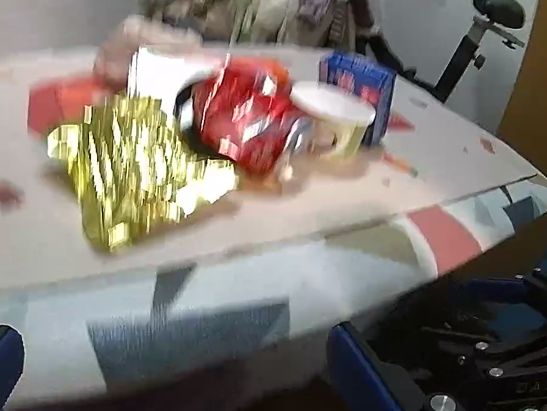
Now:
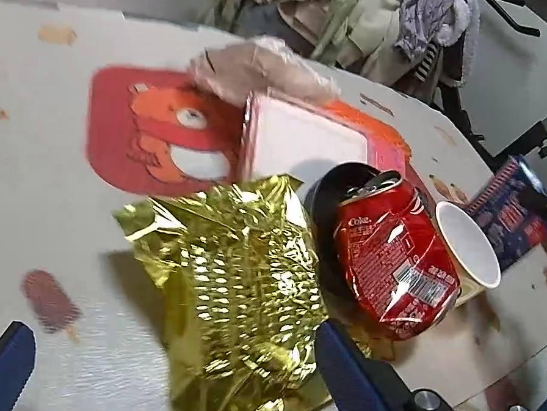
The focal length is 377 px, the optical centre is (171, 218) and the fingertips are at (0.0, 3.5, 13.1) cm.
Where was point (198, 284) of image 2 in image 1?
[91, 159]
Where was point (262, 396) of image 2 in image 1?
[141, 205]
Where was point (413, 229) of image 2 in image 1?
[263, 99]
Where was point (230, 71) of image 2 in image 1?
[118, 51]
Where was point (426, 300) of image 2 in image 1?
[275, 135]
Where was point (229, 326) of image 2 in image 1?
[111, 172]
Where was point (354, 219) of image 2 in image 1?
[198, 98]
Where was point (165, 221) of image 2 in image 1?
[67, 131]
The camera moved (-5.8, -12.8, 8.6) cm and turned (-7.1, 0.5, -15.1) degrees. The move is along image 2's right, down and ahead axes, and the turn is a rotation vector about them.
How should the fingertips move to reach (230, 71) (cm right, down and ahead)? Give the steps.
In image 1: (118, 51)
Lens distortion: too large to triangulate
Depth by eye ≈ 29.1 cm
Right of the camera ≈ 4.8 cm
Down from the camera ≈ -12.1 cm
From the fingertips = (right, down, depth) − fingertips = (4.8, -12.1, 29.1) − (0.0, 3.5, 13.1) = (4.8, -15.6, 16.0) cm
Between the fingers? no
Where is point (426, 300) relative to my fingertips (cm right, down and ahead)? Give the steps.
In image 1: (275, 135)
Lens distortion: too large to triangulate
Depth by eye ≈ 19.1 cm
Right of the camera ≈ 15.8 cm
Down from the camera ≈ 5.1 cm
From the fingertips = (right, down, depth) − fingertips = (15.8, 5.1, 19.1) − (0.0, 3.5, 13.1) = (15.8, 1.6, 6.0) cm
Between the fingers? no
